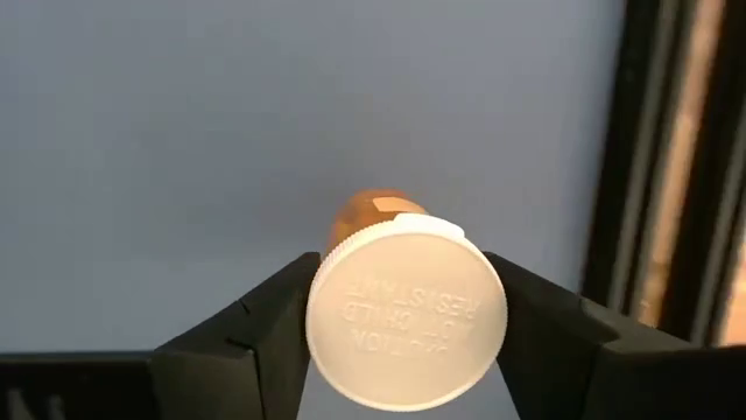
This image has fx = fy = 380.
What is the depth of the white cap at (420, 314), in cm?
8.4
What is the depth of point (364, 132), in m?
0.166
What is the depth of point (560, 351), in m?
0.069
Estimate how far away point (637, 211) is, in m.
0.178
